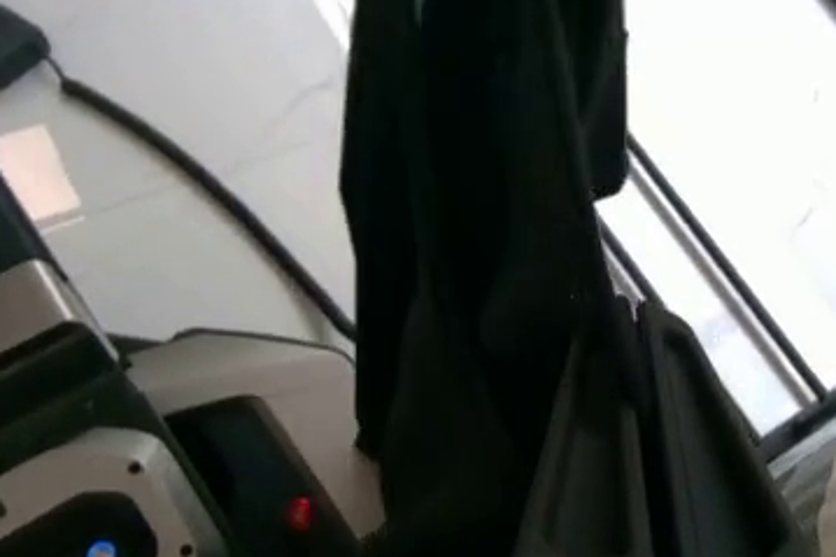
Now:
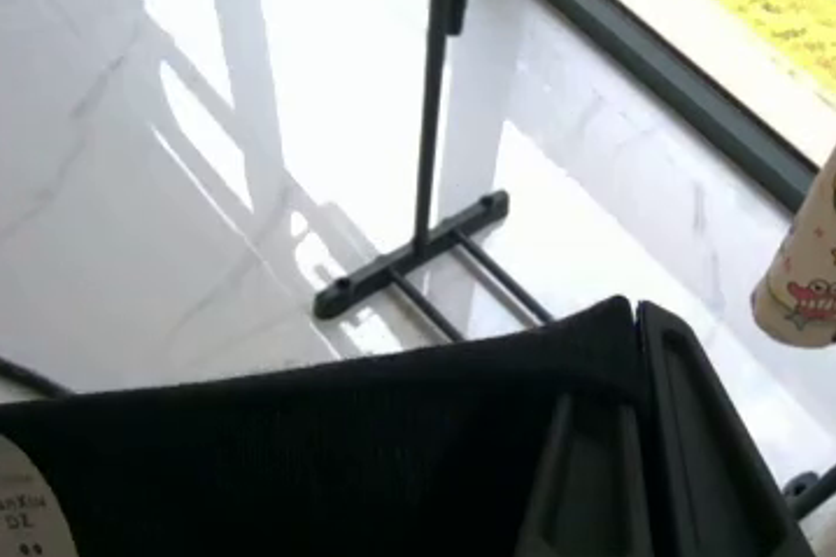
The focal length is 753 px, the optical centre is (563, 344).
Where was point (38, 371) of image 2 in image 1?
[155, 125]
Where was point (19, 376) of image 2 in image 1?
[138, 126]
